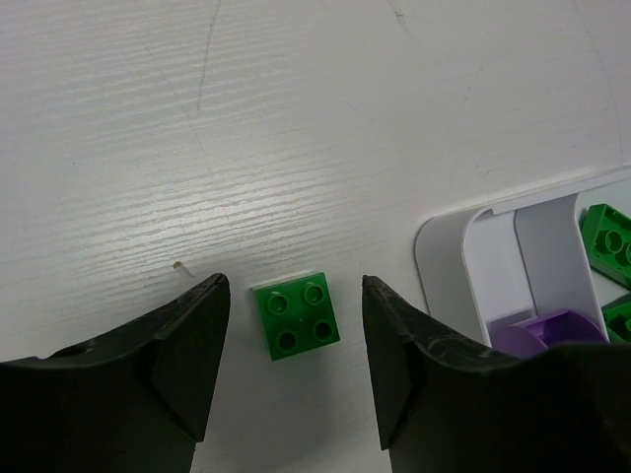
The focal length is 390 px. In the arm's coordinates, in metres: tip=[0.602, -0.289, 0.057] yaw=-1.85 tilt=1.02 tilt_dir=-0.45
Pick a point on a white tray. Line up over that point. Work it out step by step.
White tray: pixel (500, 263)
Spot straight below the gripper: (285, 283)
Offset right in the picture ~ 0.122 m
Offset up in the picture ~ 0.011 m
Picture right, in the arm's axes = (cos(yaw), sin(yaw)) = (cos(-1.85), sin(-1.85)) = (-0.276, -0.961)
Picture up, in the arm's axes = (-sin(yaw), cos(yaw)) = (0.961, -0.276)
Move = offset right * picture right + offset up * picture up = 0.122 * (-0.276, -0.961) + 0.011 * (0.961, -0.276) = (-0.023, -0.120) m
Target = tip + move = (0.602, -0.289) + (-0.023, -0.120) = (0.579, -0.409) m
Distance to move = sqrt((-0.023)**2 + (-0.120)**2) = 0.122 m
Lined up already (within 0.02 m)? 0.122 >= 0.02, so no
